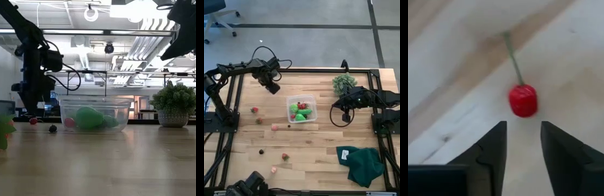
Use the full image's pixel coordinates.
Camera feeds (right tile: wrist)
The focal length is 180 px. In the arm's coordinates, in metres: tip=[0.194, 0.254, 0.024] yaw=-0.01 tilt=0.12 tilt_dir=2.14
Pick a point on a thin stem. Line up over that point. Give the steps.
Thin stem: at (516, 67)
Where the gripper would land: (526, 114)
Gap right in the picture ~ -0.008 m
Gap up in the picture ~ 0.036 m
Picture right, in the arm's axes = (cos(yaw), sin(yaw)) = (cos(-0.01), sin(-0.01)) = (1.000, -0.010)
Picture up, in the arm's axes = (-sin(yaw), cos(yaw)) = (0.010, 1.000)
Move = gap right * picture right + gap up * picture up = -0.008 * (1.000, -0.010) + 0.036 * (0.010, 1.000) = (-0.008, 0.036) m
New position = tip + move = (0.194, 0.254) + (-0.008, 0.036) = (0.186, 0.290) m
Length of the move = sqrt((-0.008)**2 + 0.036**2) = 0.037 m
Lined up before the move (within 0.02 m)? 0.037 >= 0.02, so no
